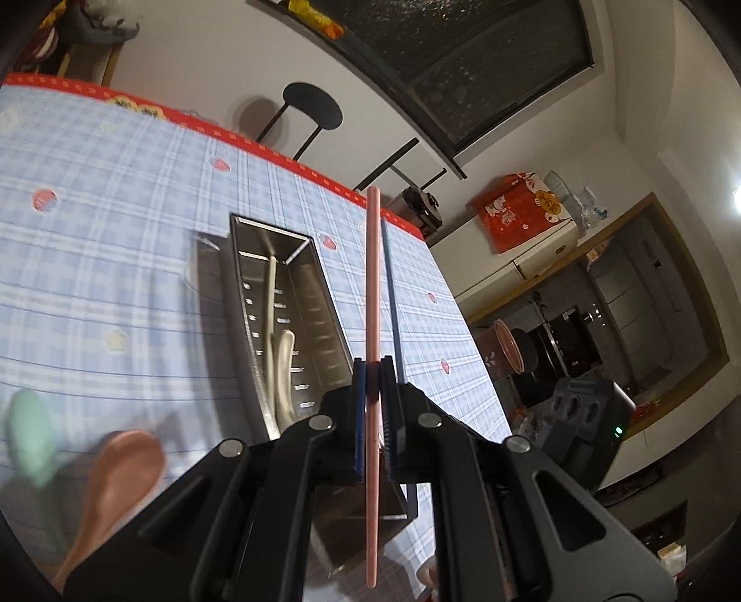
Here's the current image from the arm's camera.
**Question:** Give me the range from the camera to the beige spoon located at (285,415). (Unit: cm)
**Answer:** 19.5 cm

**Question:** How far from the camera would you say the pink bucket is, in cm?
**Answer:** 102.2 cm

